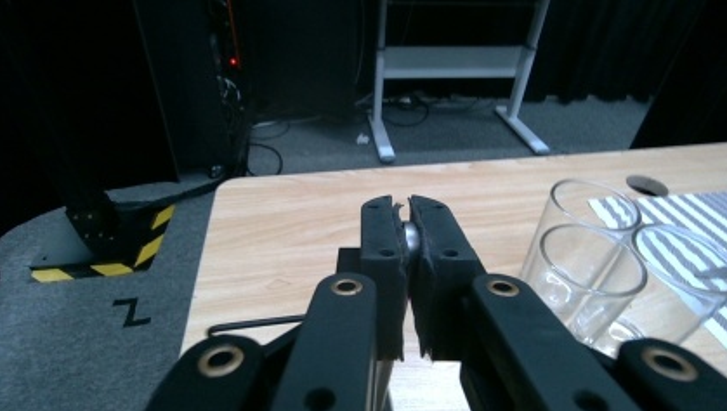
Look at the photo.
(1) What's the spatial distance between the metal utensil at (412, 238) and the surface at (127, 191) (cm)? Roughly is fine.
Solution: Around 163 cm.
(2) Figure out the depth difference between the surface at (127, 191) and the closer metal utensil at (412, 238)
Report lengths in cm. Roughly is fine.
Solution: Around 135 cm.
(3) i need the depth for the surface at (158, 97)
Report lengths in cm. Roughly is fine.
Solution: Around 112 cm.
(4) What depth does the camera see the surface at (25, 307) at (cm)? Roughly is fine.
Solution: Around 106 cm.
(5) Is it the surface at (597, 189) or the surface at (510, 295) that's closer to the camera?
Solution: The surface at (510, 295).
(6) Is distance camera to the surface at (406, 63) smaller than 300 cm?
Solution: Yep.
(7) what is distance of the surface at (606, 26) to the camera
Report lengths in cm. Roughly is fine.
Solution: Around 203 cm.
